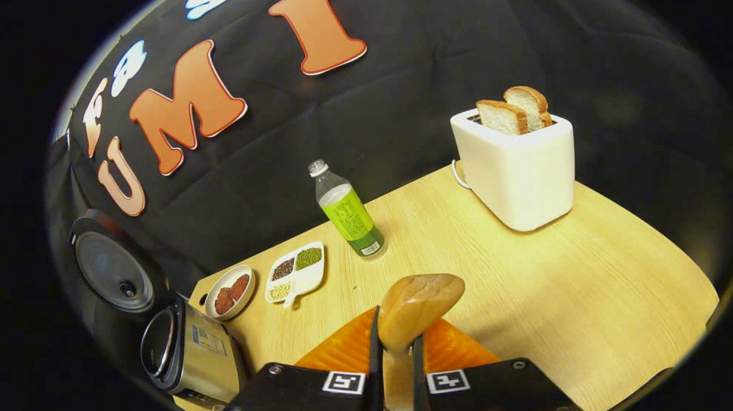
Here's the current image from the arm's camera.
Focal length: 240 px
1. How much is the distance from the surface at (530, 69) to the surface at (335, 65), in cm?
53.3 cm
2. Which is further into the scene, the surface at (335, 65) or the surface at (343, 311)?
the surface at (335, 65)
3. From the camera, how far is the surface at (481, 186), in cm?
35.0 cm
